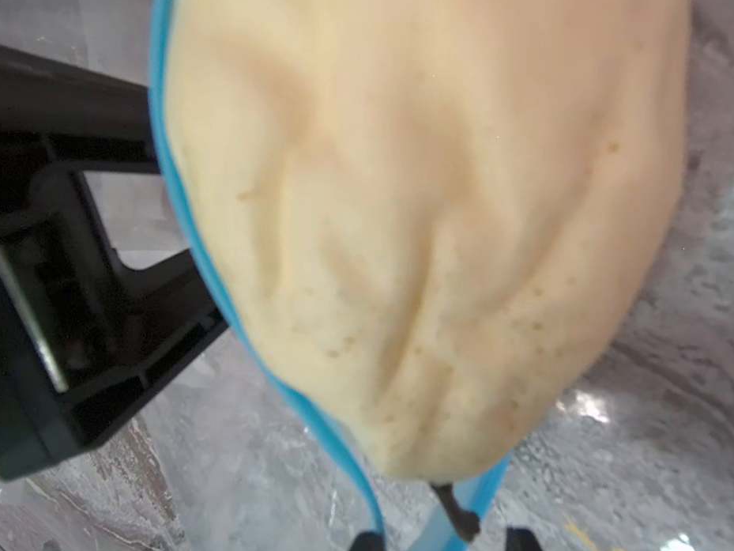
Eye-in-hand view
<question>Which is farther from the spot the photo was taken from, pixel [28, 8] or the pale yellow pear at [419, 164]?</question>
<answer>pixel [28, 8]</answer>
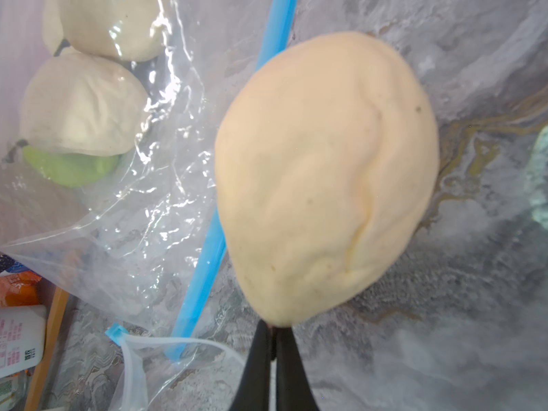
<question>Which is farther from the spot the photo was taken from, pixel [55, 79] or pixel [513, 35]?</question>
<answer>pixel [55, 79]</answer>
